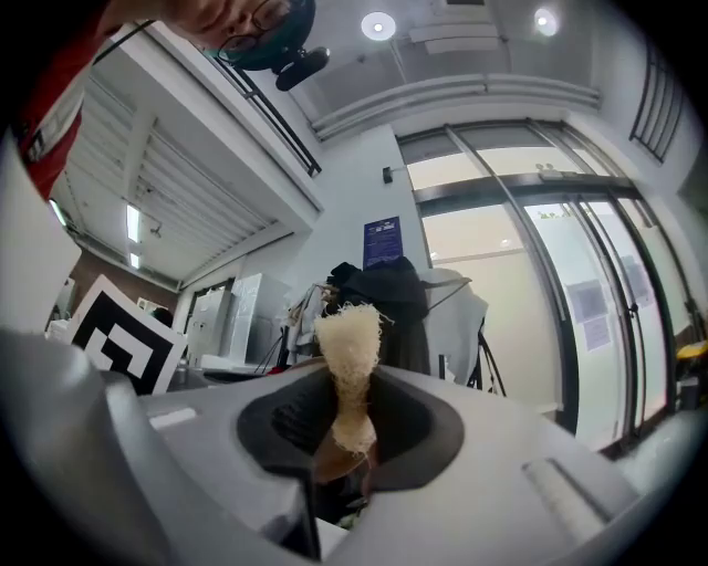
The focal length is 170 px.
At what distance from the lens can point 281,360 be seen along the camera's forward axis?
36.13 inches

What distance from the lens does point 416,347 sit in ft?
1.731

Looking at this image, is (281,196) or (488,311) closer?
(488,311)

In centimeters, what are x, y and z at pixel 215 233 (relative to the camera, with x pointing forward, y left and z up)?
(214.7, 226.8, 78.6)

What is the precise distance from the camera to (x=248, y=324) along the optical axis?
3.361ft

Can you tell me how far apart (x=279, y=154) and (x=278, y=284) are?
1184 millimetres

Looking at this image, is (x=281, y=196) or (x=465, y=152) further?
(x=465, y=152)

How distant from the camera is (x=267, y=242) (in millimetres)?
2046

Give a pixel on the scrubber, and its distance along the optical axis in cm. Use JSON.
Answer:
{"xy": [350, 355], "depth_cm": 8.5}

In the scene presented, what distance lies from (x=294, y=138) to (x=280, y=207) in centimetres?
134.3

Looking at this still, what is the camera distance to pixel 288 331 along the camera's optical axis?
1.036 m

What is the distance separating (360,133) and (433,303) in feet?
11.162

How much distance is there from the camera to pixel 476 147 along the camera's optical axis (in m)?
1.693

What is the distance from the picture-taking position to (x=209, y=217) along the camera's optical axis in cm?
183.3

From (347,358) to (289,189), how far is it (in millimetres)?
1772

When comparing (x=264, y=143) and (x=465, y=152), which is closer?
(x=264, y=143)

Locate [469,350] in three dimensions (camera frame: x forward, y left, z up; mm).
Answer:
(526, -426, -258)

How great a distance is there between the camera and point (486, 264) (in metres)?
1.175
